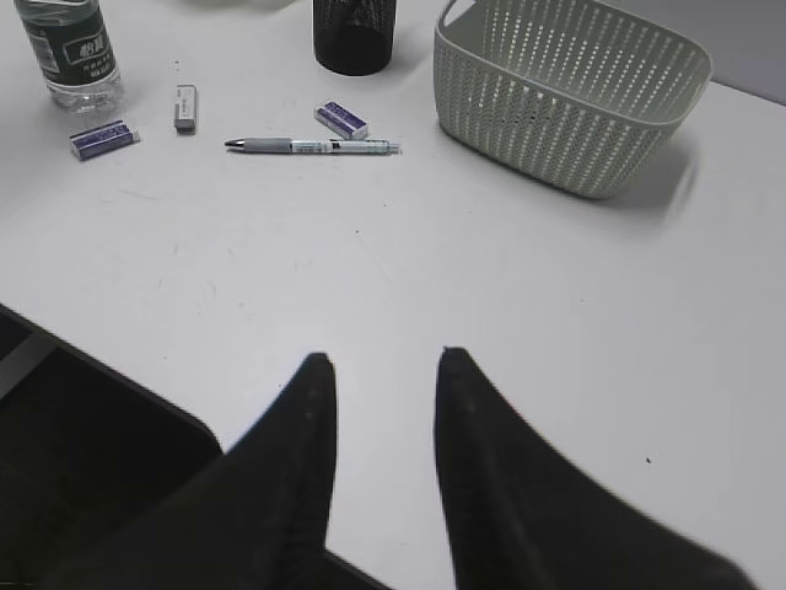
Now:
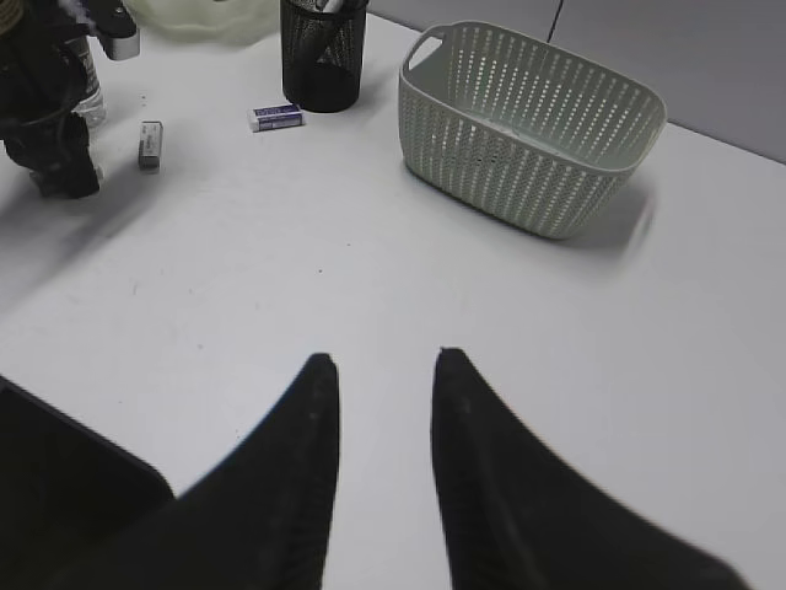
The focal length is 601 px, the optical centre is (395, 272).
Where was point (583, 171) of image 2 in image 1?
[627, 125]
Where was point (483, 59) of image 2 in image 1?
[518, 16]
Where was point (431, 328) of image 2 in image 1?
[469, 287]
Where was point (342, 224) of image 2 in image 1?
[377, 185]
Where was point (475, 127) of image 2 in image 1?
[514, 81]
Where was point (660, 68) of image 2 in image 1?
[703, 24]
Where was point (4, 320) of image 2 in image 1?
[48, 277]
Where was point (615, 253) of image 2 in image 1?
[657, 215]
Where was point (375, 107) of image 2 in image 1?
[408, 69]
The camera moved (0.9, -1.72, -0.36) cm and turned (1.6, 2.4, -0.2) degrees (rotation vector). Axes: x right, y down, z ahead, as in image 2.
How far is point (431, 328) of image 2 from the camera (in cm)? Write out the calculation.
In image 1: (469, 287)
Lens distortion: small
Without the rotation = (469, 287) rotated by (-1.6, -2.4, 0.2) degrees = (444, 304)
Parallax in y = 304 - 328 = -24 px
Pixels from centre = 304 - 272 = 32 px
Depth = (focal length · move down - pixels from centre · move ahead) / parallax = (601 · (-1.72) - 32 · (-0.36)) / (-24) = (-1033.72 - (-11.52)) / (-24) = -1022.2 / (-24) = 42.6 cm
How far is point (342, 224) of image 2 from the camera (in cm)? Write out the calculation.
In image 1: (377, 185)
Lens distortion: small
Without the rotation = (377, 185) rotated by (-1.6, -2.4, 0.2) degrees = (352, 202)
Parallax in y = 202 - 224 = -22 px
Pixels from centre = 202 - 272 = -70 px
Depth = (focal length · move down - pixels from centre · move ahead) / parallax = (601 · (-1.72) - (-70) · (-0.36)) / (-22) = (-1033.72 - 25.2) / (-22) = -1058.92 / (-22) = 48.1 cm
